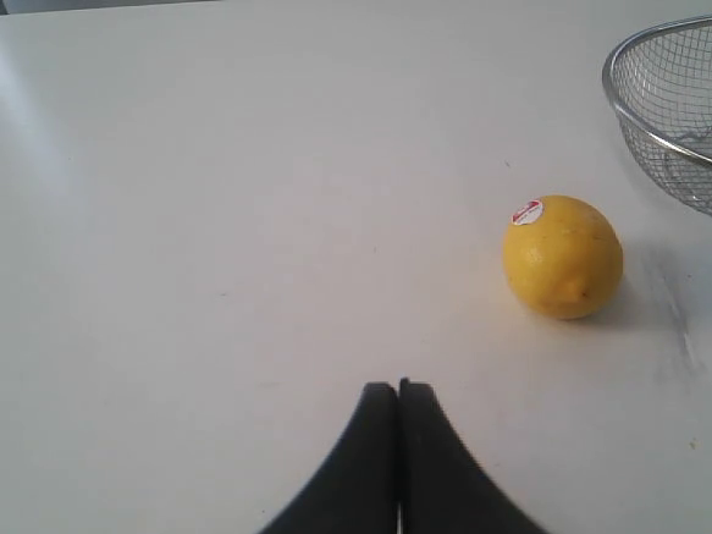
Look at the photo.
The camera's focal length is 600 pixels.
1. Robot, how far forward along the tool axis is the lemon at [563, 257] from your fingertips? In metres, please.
around 0.149 metres
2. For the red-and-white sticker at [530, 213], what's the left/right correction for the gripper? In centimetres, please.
right by 6.5 centimetres
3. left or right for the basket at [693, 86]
right
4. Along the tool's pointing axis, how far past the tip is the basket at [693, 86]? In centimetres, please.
around 33.9 centimetres
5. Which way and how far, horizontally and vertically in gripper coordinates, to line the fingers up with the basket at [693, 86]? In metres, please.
right by 0.210 metres and up by 0.041 metres
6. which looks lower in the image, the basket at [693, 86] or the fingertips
the fingertips
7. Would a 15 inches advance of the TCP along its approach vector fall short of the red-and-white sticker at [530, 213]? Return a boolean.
false
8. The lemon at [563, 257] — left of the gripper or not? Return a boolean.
false
